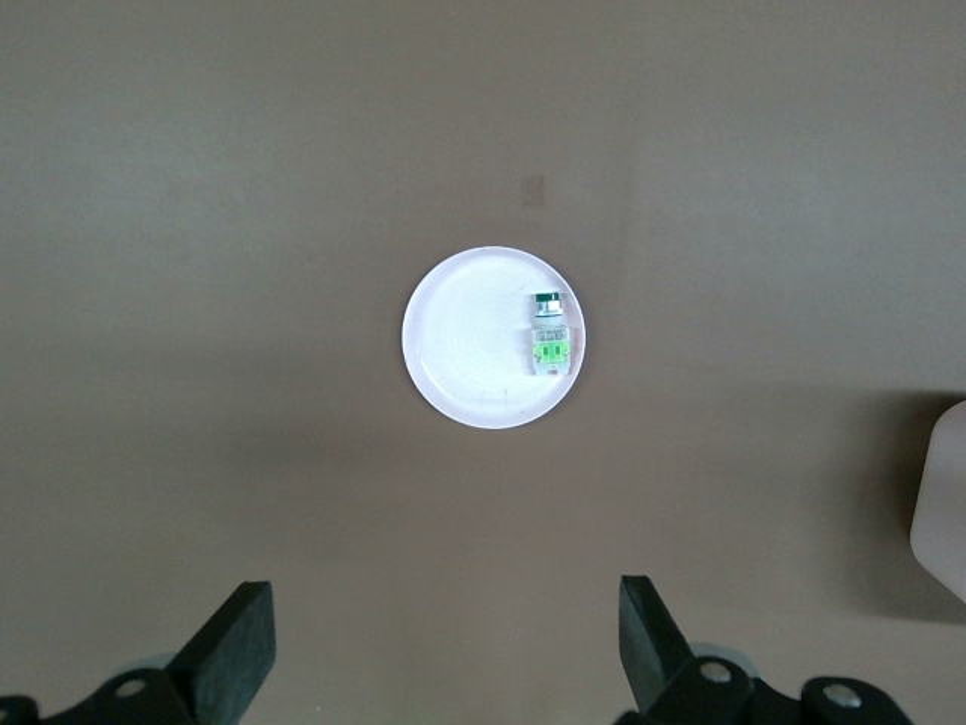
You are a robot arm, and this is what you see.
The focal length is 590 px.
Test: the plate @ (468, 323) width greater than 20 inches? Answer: nope
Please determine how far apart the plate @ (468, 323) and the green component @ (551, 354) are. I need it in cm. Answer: Roughly 9.2 centimeters in a straight line.
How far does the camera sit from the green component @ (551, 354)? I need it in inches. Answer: The camera is 22.7 inches from the green component @ (551, 354).
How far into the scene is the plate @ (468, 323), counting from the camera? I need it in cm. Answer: Somewhere near 60.4 centimeters.
